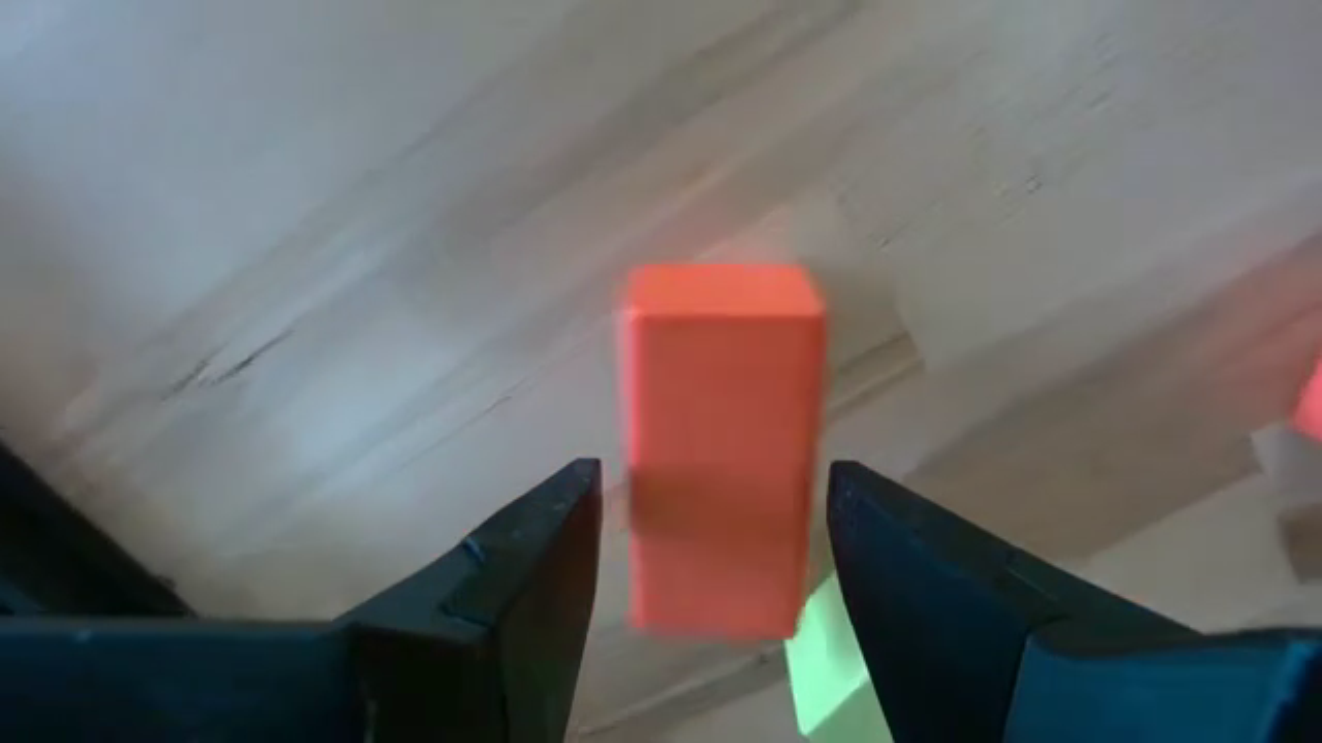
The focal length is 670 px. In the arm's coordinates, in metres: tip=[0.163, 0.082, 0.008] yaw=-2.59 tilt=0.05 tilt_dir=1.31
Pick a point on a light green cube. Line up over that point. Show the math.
Light green cube: pixel (837, 711)
Where the gripper would land: (727, 494)
Gap right in the image ≈ 0.022 m
Gap up in the image ≈ -0.046 m
Image right, in the arm's axes = (cos(yaw), sin(yaw)) = (cos(-2.59), sin(-2.59)) = (-0.852, -0.524)
Image up, in the arm's axes = (-sin(yaw), cos(yaw)) = (0.524, -0.852)
Move = gap right × image right + gap up × image up = 0.022 × (-0.852, -0.524) + (-0.046) × (0.524, -0.852) = (-0.043, 0.028) m
New position = tip + move = (0.163, 0.082) + (-0.043, 0.028) = (0.120, 0.110) m
Length of the move = √((-0.043)² + 0.028²) = 0.051 m
Already lined up (within 0.02 m)? 0.051 ≥ 0.02, so no
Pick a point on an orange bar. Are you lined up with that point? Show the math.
Orange bar: pixel (724, 343)
Where the gripper would land: (727, 494)
Gap right in the image ≈ -0.002 m
Gap up in the image ≈ 0.028 m
Image right, in the arm's axes = (cos(yaw), sin(yaw)) = (cos(-2.59), sin(-2.59)) = (-0.852, -0.524)
Image up, in the arm's axes = (-sin(yaw), cos(yaw)) = (0.524, -0.852)
Move = gap right × image right + gap up × image up = -0.002 × (-0.852, -0.524) + 0.028 × (0.524, -0.852) = (0.016, -0.023) m
New position = tip + move = (0.163, 0.082) + (0.016, -0.023) = (0.179, 0.059) m
Length of the move = √(0.016² + (-0.023)²) = 0.028 m
Lined up (within 0.02 m)? 0.028 ≥ 0.02, so no
